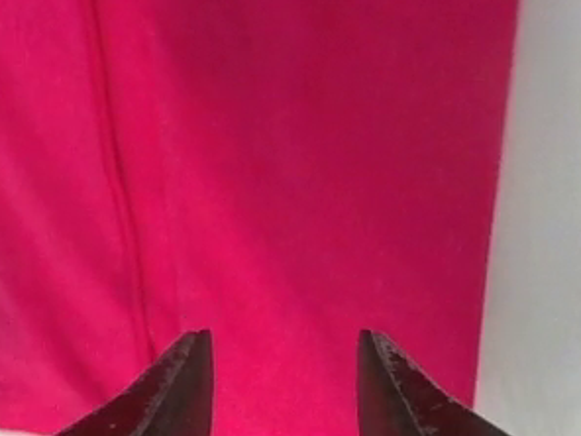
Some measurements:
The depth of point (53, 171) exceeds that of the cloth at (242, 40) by 54mm.
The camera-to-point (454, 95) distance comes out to 193mm.
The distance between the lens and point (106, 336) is 293mm.
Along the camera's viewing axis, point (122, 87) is 238mm out.
